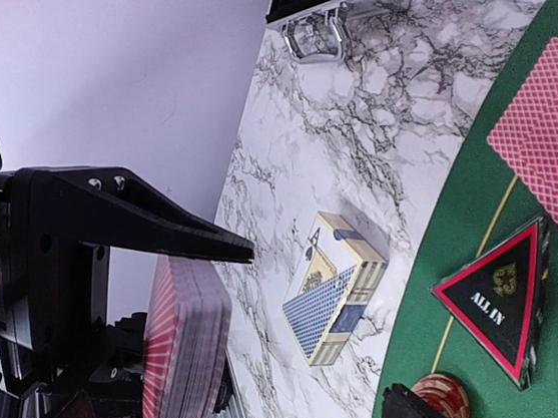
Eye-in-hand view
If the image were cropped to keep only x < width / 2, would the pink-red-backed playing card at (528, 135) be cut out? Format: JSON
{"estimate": "yes"}
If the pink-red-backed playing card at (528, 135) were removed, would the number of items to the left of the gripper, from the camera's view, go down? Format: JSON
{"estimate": "no"}
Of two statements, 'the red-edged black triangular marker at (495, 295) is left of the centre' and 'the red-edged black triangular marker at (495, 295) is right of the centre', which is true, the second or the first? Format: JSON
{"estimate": "the second"}
